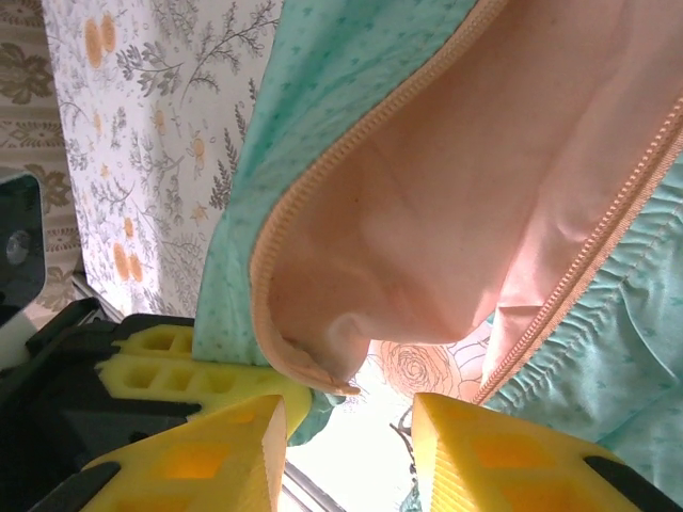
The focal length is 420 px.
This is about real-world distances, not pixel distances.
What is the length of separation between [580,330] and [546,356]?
0.013 m

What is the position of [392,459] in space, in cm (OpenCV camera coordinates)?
(2.3, 9.9, 20.1)

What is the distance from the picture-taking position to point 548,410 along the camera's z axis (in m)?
0.122

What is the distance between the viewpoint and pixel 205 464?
0.236ft

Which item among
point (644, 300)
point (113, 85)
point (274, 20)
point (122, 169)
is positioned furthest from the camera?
point (122, 169)

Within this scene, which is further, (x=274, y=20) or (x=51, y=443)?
(x=274, y=20)

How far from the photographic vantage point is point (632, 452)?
11.2 centimetres

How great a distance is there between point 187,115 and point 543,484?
10.98 inches

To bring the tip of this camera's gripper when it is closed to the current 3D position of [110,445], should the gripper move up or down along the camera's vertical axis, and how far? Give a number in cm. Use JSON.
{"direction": "down", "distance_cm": 1.8}

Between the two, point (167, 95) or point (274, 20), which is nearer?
point (274, 20)

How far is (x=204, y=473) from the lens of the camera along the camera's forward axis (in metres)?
0.072

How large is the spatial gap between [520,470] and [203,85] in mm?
257

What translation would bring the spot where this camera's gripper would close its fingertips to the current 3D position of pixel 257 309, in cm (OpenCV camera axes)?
(-2.4, -2.2, 1.5)

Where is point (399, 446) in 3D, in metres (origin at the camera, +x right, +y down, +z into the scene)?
(0.026, 0.090, 0.196)

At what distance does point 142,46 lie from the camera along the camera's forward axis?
296mm

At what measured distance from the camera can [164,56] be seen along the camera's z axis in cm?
27.5

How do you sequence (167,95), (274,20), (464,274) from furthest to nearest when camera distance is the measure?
1. (167,95)
2. (274,20)
3. (464,274)

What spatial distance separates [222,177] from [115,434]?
17.2cm

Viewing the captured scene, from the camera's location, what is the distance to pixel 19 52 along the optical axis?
497 mm

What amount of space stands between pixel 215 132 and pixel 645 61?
216 mm

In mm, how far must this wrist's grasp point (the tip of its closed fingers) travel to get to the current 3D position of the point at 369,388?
112

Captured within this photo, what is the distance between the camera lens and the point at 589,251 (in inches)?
4.43

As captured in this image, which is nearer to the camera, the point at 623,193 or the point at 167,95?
the point at 623,193

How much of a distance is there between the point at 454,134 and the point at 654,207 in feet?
0.192

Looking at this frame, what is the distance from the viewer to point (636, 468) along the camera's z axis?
0.367 ft

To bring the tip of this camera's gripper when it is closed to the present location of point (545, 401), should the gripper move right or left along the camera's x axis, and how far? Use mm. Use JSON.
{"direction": "right", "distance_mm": 58}

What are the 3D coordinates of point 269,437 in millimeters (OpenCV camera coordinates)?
(-14, 34, 76)
